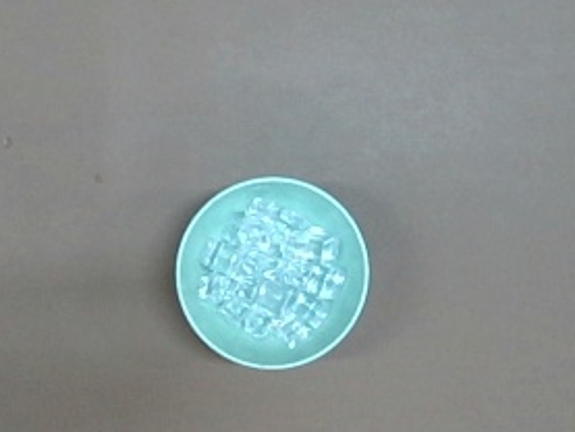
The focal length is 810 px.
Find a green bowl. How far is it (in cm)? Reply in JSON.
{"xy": [192, 289], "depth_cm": 58.0}
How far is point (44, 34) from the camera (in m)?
0.595
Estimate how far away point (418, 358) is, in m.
0.619
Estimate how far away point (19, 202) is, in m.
0.602
